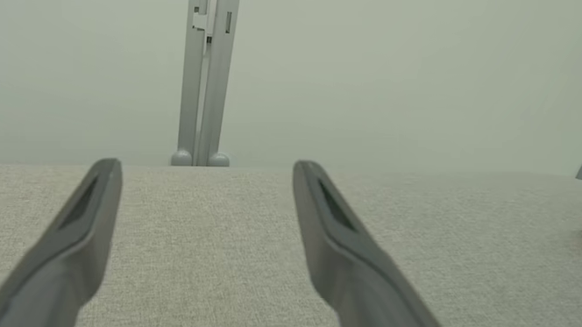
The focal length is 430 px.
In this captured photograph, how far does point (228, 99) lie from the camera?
773mm

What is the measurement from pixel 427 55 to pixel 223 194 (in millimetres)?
604

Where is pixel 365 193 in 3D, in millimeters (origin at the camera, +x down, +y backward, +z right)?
(32, -496, 79)

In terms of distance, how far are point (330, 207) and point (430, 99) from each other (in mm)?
888

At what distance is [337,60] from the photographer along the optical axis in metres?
0.81

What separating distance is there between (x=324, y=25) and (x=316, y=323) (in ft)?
1.94

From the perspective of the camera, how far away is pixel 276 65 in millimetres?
776

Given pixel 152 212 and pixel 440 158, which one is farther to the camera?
pixel 440 158

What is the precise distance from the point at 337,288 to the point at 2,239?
312 millimetres

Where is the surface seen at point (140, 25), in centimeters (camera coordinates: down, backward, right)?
(-22.8, -66.6, -24.3)

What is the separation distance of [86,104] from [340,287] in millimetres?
718

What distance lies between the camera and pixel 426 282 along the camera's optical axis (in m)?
0.36

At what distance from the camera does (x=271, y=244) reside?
0.36 m

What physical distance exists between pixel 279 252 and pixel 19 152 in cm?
57.7

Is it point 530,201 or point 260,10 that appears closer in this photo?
point 530,201

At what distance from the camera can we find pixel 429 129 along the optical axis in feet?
3.16

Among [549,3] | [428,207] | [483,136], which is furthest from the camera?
[483,136]

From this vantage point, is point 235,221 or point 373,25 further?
point 373,25

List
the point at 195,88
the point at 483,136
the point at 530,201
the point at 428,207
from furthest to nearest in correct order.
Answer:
the point at 483,136 → the point at 195,88 → the point at 530,201 → the point at 428,207

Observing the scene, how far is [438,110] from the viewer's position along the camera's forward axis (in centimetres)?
95.1

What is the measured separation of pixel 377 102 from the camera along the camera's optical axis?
888 millimetres

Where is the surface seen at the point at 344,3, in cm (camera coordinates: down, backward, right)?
(-27.9, -77.0, 9.0)

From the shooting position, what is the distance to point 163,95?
0.73 meters
